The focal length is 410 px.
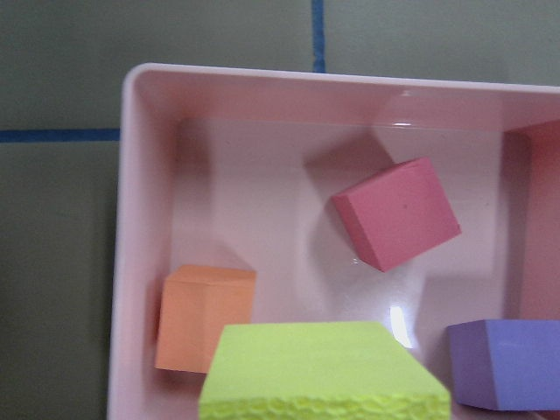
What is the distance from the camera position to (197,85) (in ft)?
0.842

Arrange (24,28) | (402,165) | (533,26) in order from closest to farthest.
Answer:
(402,165)
(24,28)
(533,26)

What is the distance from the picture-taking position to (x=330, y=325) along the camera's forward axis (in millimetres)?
158

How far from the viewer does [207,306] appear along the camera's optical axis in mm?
280

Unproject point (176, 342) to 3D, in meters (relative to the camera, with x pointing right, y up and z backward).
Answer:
(-0.071, -0.089, -0.279)

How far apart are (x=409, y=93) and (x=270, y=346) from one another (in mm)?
190

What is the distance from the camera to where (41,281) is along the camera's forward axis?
331mm

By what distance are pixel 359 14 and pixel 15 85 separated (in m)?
0.286

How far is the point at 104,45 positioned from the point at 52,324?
0.759 feet

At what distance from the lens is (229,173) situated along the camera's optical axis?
13.23 inches

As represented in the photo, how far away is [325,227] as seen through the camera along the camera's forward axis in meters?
0.342

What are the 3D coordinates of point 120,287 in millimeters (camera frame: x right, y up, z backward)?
(-94, -44, -238)

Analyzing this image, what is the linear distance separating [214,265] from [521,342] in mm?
238

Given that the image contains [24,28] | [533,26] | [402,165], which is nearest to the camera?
[402,165]

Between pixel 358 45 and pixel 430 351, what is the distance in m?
0.268

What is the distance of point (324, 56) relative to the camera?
1.115 feet

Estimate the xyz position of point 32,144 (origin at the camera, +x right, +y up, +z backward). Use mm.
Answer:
(-199, 54, -327)

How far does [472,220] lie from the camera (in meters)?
0.351

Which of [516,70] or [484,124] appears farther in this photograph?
[516,70]

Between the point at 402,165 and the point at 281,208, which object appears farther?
the point at 281,208

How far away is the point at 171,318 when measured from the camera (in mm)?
278

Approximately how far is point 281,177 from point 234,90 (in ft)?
0.312

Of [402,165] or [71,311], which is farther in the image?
[71,311]
